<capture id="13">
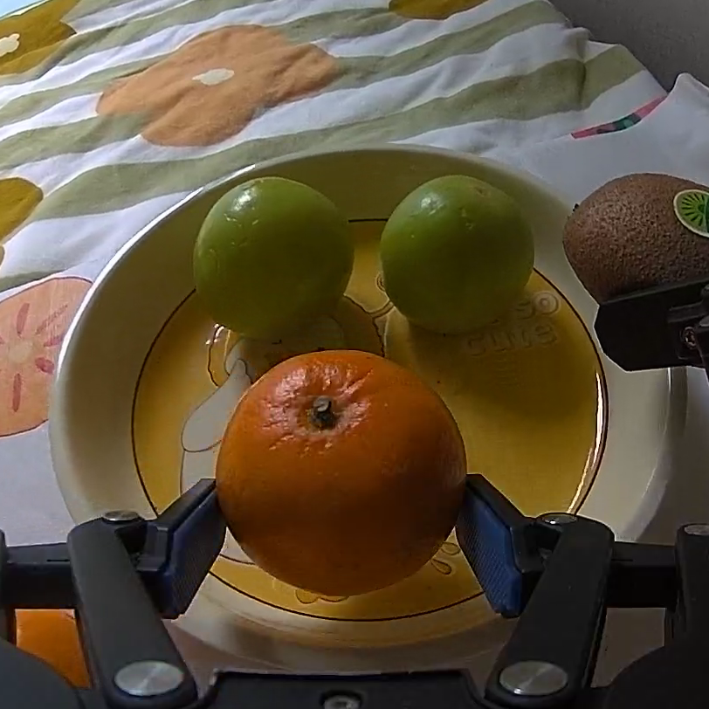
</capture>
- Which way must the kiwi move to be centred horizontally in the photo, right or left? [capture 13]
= left
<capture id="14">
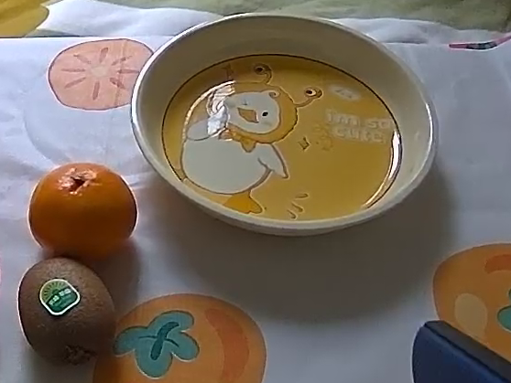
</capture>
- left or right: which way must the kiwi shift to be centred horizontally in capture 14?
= right
